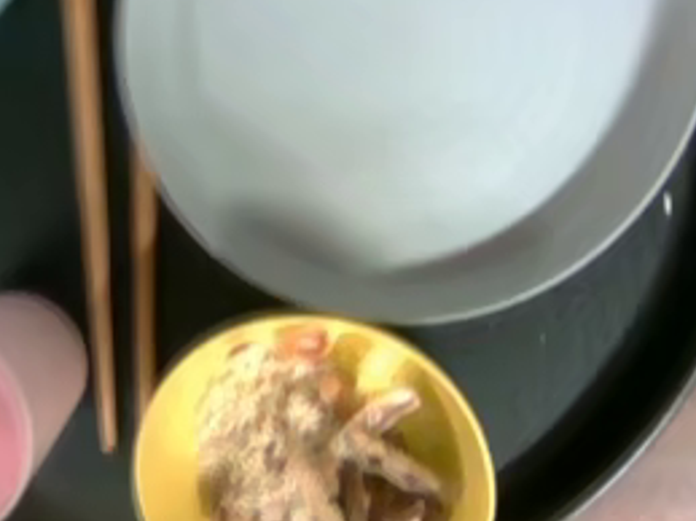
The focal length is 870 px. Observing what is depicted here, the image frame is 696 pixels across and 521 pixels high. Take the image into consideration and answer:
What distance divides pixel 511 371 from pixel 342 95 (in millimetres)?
116

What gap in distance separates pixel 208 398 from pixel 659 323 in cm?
15.9

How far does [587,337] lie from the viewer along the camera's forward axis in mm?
323

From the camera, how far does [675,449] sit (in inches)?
13.08

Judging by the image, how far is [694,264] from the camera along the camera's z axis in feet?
1.03

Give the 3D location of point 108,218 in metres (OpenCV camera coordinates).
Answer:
(-0.091, -0.016, 0.322)

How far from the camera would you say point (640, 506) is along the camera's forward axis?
33.7 cm

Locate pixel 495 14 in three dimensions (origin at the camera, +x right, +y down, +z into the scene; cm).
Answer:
(4.7, -8.1, 30.4)

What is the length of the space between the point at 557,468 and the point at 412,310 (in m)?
0.08

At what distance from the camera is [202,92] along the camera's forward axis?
0.31 m

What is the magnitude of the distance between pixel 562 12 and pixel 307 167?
96 mm

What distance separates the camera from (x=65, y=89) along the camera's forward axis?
31.8 cm

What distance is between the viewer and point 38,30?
0.32 metres

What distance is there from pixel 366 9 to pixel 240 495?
17.9 centimetres

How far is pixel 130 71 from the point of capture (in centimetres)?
29.7

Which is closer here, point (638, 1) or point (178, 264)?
point (638, 1)

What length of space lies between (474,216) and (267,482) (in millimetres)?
121

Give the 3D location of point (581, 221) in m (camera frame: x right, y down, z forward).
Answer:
(0.077, -0.013, 0.312)

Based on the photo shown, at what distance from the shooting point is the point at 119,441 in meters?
0.34

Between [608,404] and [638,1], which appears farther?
[608,404]
